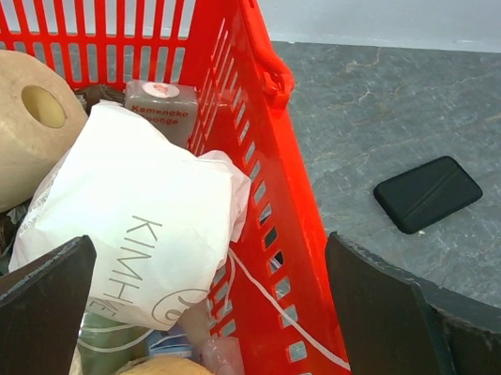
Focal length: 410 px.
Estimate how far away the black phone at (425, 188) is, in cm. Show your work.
Actual span ~ 7.6 cm
Opposite edges: (415, 168), (441, 219)
Span in the image = sqrt((441 - 415)**2 + (219 - 168)**2) = 57 px
Depth = focal length * actual span / span in the image = 410 * 7.6 / 57 = 54.7 cm
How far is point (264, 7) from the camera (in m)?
0.614
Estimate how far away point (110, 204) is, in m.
0.213
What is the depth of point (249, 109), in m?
0.272
